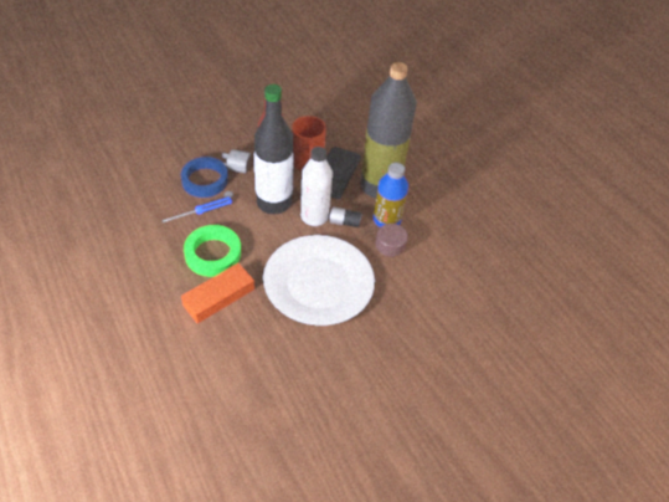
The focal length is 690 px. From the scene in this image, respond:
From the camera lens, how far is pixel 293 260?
1.37 meters

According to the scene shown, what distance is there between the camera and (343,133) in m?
1.62

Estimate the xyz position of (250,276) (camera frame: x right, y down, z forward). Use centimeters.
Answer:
(-16.1, 4.8, 131.2)

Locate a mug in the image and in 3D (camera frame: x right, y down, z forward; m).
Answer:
(305, 144), at (-0.061, -0.227, 1.472)

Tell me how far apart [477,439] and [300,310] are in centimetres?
37.8

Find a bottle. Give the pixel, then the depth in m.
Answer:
(391,196), 1.371 m

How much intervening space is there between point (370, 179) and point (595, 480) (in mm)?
690

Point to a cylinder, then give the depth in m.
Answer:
[391, 240], 1.386 m

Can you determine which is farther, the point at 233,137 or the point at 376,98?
the point at 233,137

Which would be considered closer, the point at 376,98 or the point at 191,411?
the point at 191,411

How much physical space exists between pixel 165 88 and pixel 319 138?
0.48 m

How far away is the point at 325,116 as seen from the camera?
65.22 inches

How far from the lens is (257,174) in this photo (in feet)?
4.54

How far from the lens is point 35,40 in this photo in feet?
5.86

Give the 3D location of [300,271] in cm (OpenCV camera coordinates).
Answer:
(-6.6, 4.0, 136.1)

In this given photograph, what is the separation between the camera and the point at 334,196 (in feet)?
4.87

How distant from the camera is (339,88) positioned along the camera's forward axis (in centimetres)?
172.3

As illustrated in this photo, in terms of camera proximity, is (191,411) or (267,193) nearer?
(191,411)

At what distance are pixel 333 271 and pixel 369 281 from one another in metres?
0.07

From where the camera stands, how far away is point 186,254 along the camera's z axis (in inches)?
52.91
